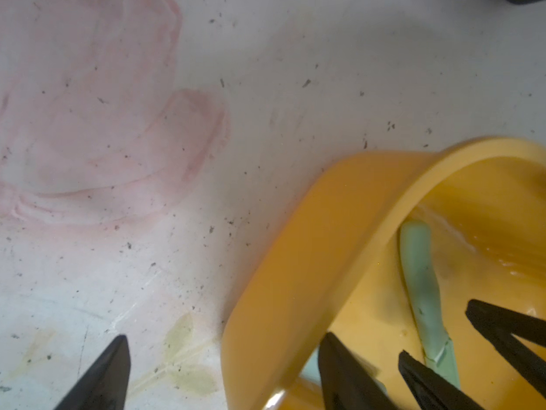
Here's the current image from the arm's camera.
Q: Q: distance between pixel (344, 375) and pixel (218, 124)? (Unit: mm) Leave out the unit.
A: 98
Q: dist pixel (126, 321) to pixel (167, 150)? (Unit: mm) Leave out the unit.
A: 80
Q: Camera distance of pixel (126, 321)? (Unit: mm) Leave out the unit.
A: 135
